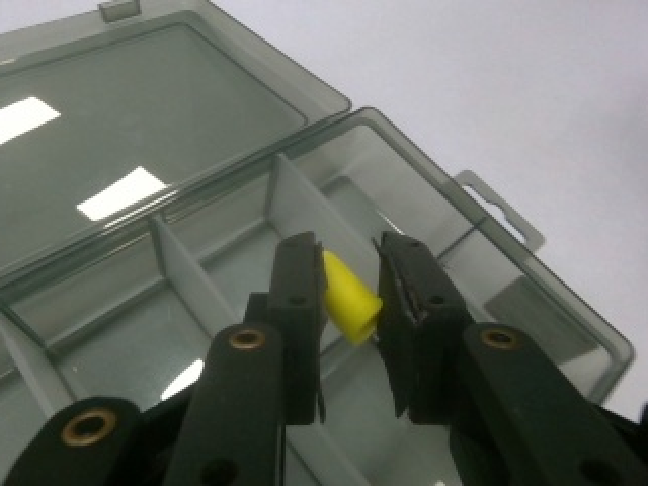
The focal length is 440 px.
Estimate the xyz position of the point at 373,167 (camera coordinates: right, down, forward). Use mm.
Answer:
(21, -33, 192)

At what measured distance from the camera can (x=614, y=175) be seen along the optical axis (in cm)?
25.8

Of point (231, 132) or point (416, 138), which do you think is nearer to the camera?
point (231, 132)

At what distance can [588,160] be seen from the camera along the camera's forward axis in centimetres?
26.0

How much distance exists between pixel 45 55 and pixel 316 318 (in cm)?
21.6

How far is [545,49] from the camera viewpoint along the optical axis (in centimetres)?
31.2

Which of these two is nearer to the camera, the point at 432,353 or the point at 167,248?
the point at 432,353

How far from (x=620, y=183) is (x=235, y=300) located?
22.8cm

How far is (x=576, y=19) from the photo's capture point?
344 mm

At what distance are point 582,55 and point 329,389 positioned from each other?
307 millimetres

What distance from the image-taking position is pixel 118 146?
0.19m

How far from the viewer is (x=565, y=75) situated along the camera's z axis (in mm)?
301

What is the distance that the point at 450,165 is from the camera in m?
0.23

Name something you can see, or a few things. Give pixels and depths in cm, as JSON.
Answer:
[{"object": "yellow earplug", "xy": [351, 294], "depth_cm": 9.0}]

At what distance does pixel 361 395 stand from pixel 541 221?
13.5 centimetres

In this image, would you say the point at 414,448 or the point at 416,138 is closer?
the point at 414,448

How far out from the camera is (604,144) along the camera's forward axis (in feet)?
0.89

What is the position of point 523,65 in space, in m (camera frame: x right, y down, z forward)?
(0.132, -0.118, 0.296)
